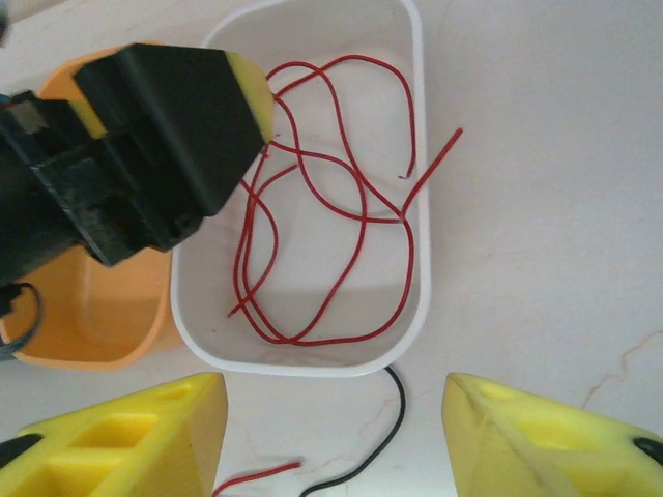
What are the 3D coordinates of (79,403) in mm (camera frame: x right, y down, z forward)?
(-220, 136, 354)

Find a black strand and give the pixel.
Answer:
(401, 410)

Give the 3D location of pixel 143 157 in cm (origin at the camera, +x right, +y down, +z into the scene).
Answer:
(-6.1, -3.0, 13.2)

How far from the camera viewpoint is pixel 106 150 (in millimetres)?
127

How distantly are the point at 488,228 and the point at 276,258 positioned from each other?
153 millimetres

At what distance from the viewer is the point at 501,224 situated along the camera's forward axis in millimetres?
264

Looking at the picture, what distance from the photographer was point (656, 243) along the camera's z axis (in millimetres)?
234

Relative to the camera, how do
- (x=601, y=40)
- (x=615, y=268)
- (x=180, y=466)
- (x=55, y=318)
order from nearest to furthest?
1. (x=180, y=466)
2. (x=615, y=268)
3. (x=601, y=40)
4. (x=55, y=318)

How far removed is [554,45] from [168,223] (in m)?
0.28

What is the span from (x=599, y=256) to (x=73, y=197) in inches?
10.63

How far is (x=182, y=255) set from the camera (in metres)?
0.27

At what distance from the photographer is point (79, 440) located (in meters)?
0.06

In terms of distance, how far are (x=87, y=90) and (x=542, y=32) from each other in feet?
0.93

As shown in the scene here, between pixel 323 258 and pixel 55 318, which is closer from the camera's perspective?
pixel 323 258

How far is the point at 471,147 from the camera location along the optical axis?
0.912 ft

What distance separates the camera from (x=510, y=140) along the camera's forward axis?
27.0 centimetres

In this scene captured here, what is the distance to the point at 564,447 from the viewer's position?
0.233ft
